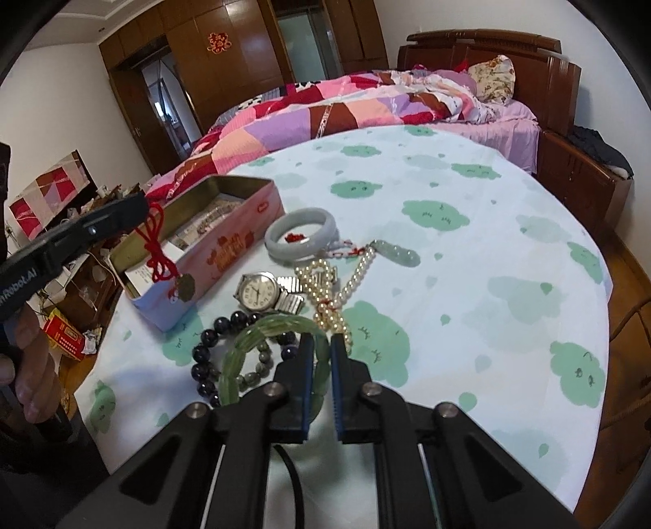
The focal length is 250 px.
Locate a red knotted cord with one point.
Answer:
[156,248]

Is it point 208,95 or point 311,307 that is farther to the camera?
point 208,95

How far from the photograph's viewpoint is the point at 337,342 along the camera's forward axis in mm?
112

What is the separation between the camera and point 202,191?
33.7 centimetres

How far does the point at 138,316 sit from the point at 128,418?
11.6 centimetres

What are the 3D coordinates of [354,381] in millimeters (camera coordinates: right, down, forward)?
(13, 38, 86)

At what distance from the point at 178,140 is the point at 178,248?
4.481 meters

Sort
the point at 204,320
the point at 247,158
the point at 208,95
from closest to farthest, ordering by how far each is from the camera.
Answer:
the point at 204,320 → the point at 247,158 → the point at 208,95

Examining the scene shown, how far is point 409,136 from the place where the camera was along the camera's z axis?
36.2 cm

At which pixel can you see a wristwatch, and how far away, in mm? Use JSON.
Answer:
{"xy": [256, 291], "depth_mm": 203}

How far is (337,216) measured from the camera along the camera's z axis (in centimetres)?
26.5

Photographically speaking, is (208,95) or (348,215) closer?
(348,215)

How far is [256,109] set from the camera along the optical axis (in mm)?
981

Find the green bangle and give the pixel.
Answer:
[252,346]

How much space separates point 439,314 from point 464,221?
11.3 cm

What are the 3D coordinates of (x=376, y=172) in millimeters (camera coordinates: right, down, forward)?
(79, -141, 309)

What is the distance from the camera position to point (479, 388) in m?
0.114

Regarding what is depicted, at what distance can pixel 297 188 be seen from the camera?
332 mm

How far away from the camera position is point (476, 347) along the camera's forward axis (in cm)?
13.3

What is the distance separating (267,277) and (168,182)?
945 mm

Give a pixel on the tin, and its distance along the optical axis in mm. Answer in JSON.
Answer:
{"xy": [228, 252], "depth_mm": 240}
